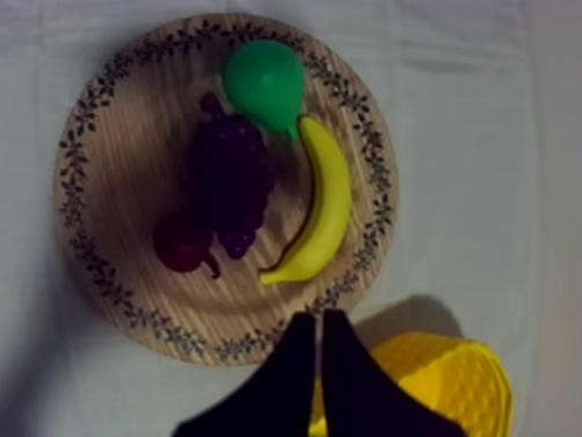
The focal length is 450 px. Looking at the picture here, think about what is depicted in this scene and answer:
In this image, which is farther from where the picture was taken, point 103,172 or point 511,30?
point 511,30

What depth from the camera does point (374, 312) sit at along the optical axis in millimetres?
436

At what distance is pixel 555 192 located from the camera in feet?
1.590

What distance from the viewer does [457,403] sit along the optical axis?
446 millimetres

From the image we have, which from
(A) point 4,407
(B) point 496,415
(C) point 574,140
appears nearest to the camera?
(A) point 4,407

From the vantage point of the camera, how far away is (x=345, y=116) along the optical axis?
15.82 inches

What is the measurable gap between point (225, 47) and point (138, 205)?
152 mm

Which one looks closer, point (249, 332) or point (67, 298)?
point (67, 298)

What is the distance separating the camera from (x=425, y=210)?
1.462ft

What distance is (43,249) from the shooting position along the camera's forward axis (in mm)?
336

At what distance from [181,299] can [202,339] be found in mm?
39

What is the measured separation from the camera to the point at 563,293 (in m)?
0.484

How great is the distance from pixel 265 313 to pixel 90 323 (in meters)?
0.156

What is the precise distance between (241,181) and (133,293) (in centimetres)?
13.1

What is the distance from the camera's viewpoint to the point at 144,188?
359 millimetres

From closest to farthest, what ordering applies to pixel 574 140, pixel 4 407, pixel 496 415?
pixel 4 407 < pixel 496 415 < pixel 574 140

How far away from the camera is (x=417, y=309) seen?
1.486ft

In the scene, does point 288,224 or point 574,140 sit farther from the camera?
point 574,140

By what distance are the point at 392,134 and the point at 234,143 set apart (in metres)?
0.170

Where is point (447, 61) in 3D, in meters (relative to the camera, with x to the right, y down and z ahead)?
(0.164, -0.169, 0.440)

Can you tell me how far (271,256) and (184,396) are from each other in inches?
6.06

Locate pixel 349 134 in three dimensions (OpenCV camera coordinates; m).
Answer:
(0.052, -0.077, 0.405)

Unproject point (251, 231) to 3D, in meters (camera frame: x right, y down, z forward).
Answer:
(-0.031, 0.011, 0.358)
